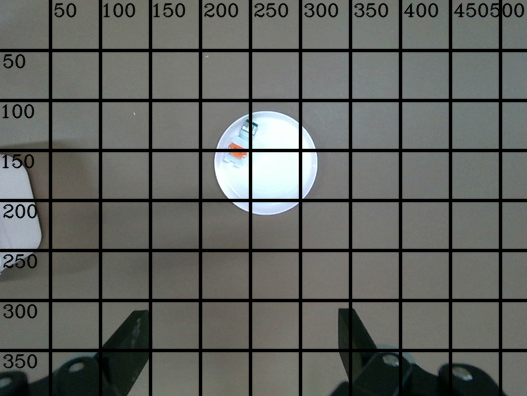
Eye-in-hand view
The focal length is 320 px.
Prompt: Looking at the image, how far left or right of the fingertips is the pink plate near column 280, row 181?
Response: Right 4.2cm.

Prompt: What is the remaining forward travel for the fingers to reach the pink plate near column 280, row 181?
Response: 43.3cm.

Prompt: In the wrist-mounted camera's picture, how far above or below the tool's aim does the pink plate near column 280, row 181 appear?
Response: Up 4.2cm.

